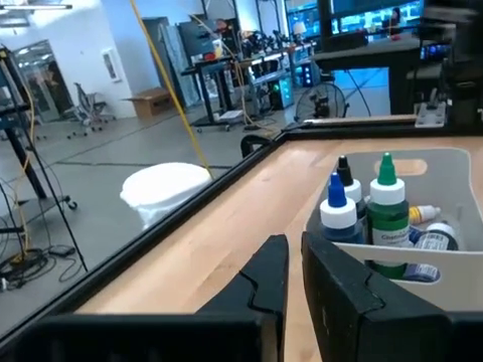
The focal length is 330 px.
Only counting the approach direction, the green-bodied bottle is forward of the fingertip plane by 0.145 m.
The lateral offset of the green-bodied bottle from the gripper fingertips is 0.091 m to the right.
